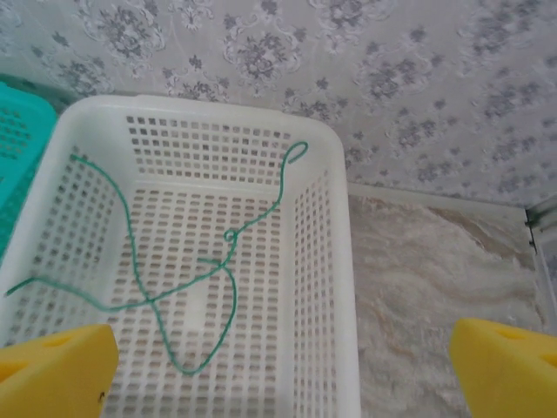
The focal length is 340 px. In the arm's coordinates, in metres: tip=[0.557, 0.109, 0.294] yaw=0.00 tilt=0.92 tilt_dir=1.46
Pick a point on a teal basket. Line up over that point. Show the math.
Teal basket: at (28, 117)
Where the gripper would land: (243, 368)
Error right in the picture ≈ -0.211 m
Error up in the picture ≈ 0.211 m
Picture right, in the arm's axes = (cos(yaw), sin(yaw)) = (cos(0.00), sin(0.00)) = (1.000, 0.000)
Picture up, in the arm's axes = (-sin(yaw), cos(yaw)) = (0.000, 1.000)
Move = error right * picture right + error up * picture up = -0.211 * (1.000, 0.000) + 0.211 * (0.000, 1.000) = (-0.211, 0.211) m
New position = tip + move = (0.557, 0.109) + (-0.211, 0.211) = (0.346, 0.320) m
Distance to move = sqrt((-0.211)^2 + 0.211^2) = 0.298 m
Already lined up (within 0.02 m)? 0.298 >= 0.02, so no
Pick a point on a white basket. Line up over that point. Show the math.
White basket: at (194, 165)
Where the gripper would land: (243, 368)
Error right in the picture ≈ -0.062 m
Error up in the picture ≈ 0.206 m
Picture right, in the arm's axes = (cos(yaw), sin(yaw)) = (cos(0.00), sin(0.00)) = (1.000, 0.000)
Picture up, in the arm's axes = (-sin(yaw), cos(yaw)) = (0.000, 1.000)
Move = error right * picture right + error up * picture up = -0.062 * (1.000, 0.000) + 0.206 * (0.000, 1.000) = (-0.062, 0.206) m
New position = tip + move = (0.557, 0.109) + (-0.062, 0.206) = (0.495, 0.315) m
Distance to move = sqrt((-0.062)^2 + 0.206^2) = 0.215 m
Already lined up (within 0.02 m)? 0.215 >= 0.02, so no
